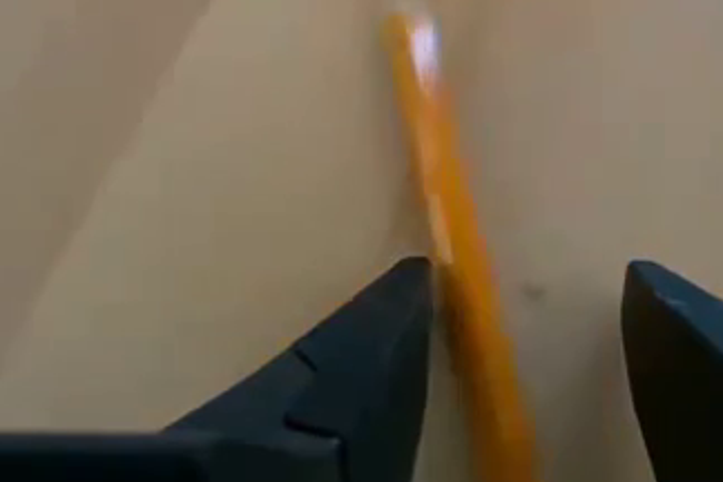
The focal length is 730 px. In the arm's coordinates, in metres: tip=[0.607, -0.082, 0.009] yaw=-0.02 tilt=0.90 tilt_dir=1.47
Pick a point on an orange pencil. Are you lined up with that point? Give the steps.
Orange pencil: at (449, 213)
Spot straight below the gripper: (532, 301)
Error right in the image ≈ -0.012 m
Error up in the image ≈ 0.012 m
Image right, in the arm's axes = (cos(yaw), sin(yaw)) = (cos(-0.02), sin(-0.02)) = (1.000, -0.020)
Image up, in the arm's axes = (-sin(yaw), cos(yaw)) = (0.020, 1.000)
Move = error right × image right + error up × image up = -0.012 × (1.000, -0.020) + 0.012 × (0.020, 1.000) = (-0.012, 0.012) m
New position = tip + move = (0.607, -0.082) + (-0.012, 0.012) = (0.595, -0.070) m
Distance to move = √((-0.012)² + 0.012²) = 0.017 m
Lined up (within 0.02 m)? 0.017 < 0.02, so yes
